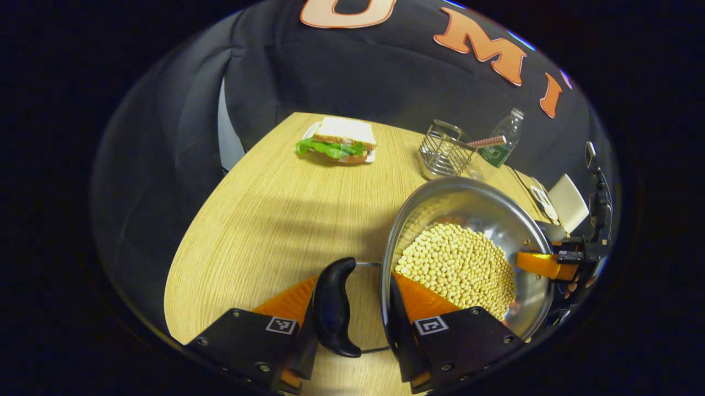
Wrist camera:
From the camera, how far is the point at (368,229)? roughly 0.196 metres
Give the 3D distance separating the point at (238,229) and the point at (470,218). roughly 0.295 metres
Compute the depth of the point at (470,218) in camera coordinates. roughly 0.203 metres
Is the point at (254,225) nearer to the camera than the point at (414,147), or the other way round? the point at (254,225)
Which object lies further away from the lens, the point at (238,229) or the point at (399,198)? the point at (399,198)
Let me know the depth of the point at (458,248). roughly 0.184 metres
